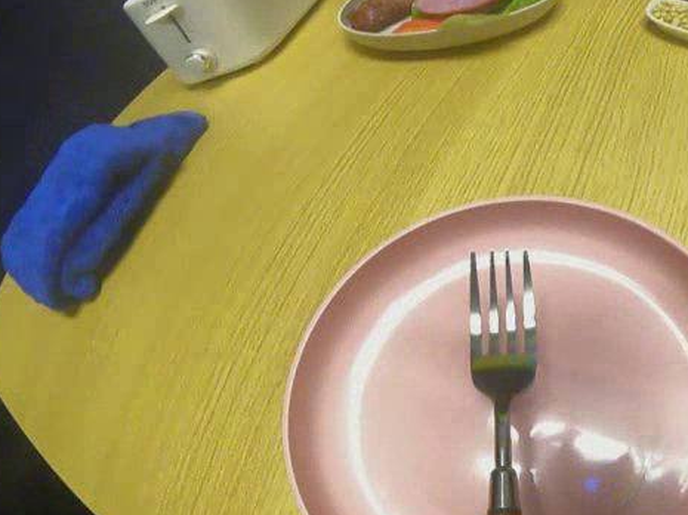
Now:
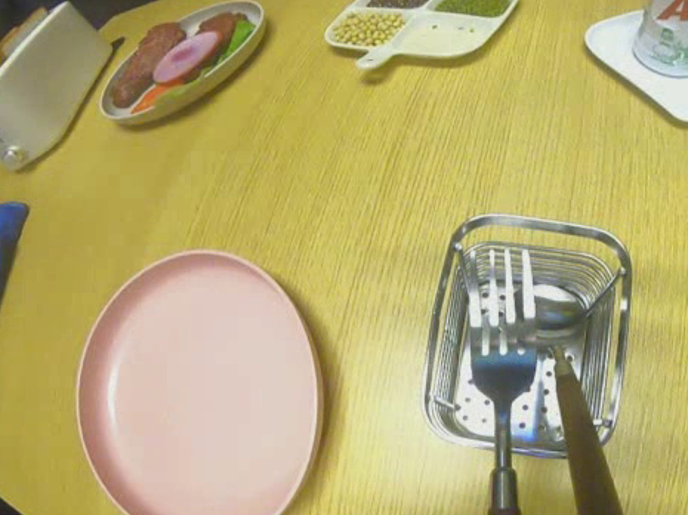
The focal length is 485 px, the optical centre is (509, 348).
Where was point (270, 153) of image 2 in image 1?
[613, 115]
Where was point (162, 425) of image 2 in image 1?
[437, 444]
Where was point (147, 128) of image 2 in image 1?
[405, 58]
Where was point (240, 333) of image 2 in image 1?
[610, 328]
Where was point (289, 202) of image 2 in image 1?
[656, 175]
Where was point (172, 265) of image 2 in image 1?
[507, 210]
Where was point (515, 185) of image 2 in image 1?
out of view
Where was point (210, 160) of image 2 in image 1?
[523, 106]
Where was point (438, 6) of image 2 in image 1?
out of view
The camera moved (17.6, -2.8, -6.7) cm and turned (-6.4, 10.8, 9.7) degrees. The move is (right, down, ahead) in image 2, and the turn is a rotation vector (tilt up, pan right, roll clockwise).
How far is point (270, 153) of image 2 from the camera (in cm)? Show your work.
Same point in image 1: (613, 115)
Lens distortion: too large to triangulate
Depth by eye ≈ 32.7 cm
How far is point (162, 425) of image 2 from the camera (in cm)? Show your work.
Same point in image 1: (437, 444)
Lens distortion: too large to triangulate
Depth by eye ≈ 26.8 cm
